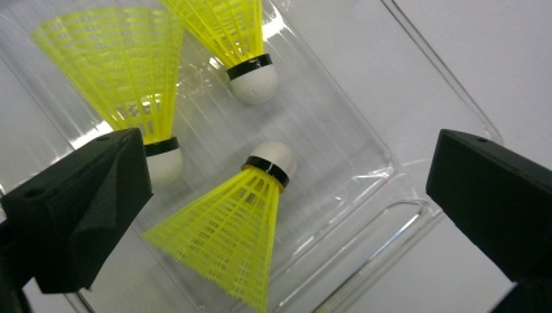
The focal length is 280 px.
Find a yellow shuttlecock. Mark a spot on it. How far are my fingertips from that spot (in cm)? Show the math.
Where the fingertips would meet: at (288, 144), depth: about 10.8 cm
Yellow shuttlecock: at (112, 46), depth: about 11.6 cm
Ahead = object depth - fingertip depth = 11.6 - 10.8 = 0.8 cm
Right of the fingertips: about -7.2 cm
Down from the fingertips: about -4.1 cm
Straight-line distance = sqrt(ahead^2 + right^2 + down^2) = sqrt(0.8^2 + (-7.2)^2 + (-4.1)^2) = 8.3 cm
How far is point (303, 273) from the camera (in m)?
0.171
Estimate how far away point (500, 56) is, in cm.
21.0
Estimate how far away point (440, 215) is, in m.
0.188
